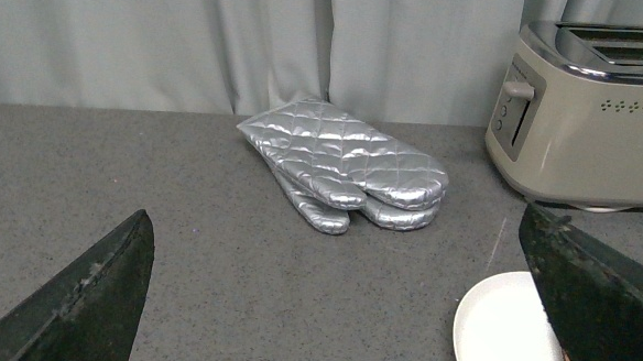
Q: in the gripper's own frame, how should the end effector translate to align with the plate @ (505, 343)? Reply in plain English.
Before approaching the plate @ (505, 343), the arm must first move 7.0 inches right and 10.9 inches down.
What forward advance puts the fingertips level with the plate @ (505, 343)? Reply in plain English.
Ignoring sideways offset, the plate @ (505, 343) is ahead of the fingertips along the approach axis by 6.3 inches.
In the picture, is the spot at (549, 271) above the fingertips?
No.
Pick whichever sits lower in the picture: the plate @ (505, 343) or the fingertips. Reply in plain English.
The plate @ (505, 343) is lower in the picture.
